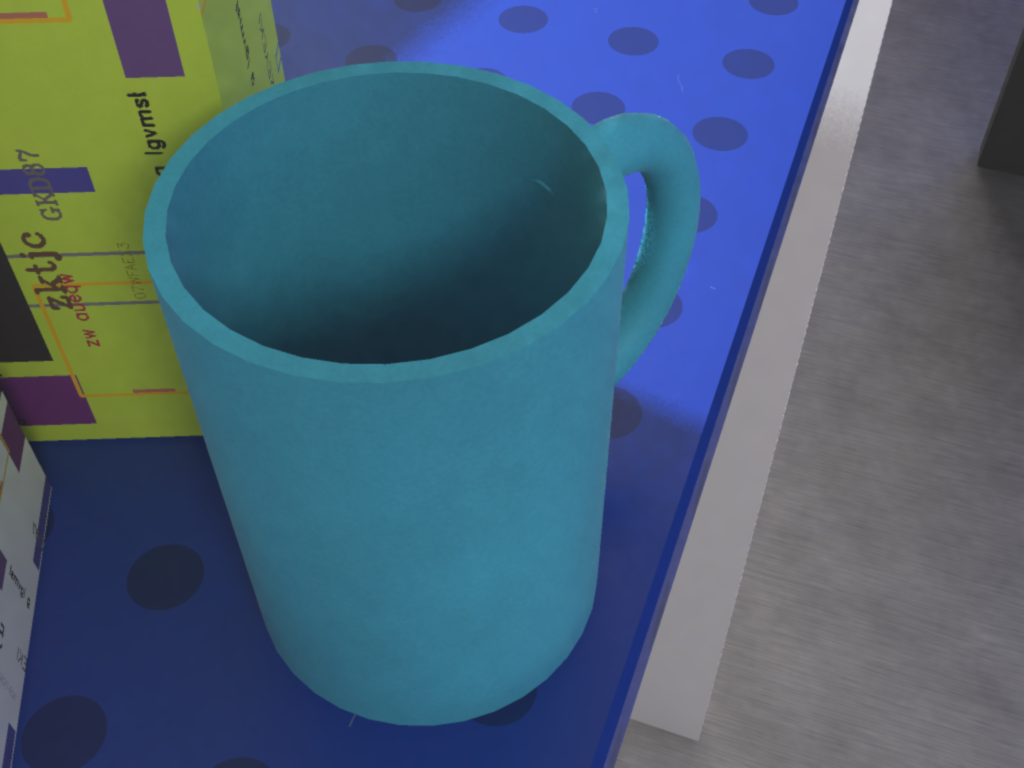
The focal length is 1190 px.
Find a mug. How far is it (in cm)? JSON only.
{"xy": [442, 465], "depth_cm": 15.6}
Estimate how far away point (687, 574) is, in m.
0.85
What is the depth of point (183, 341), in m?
0.15
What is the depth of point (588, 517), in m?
0.20
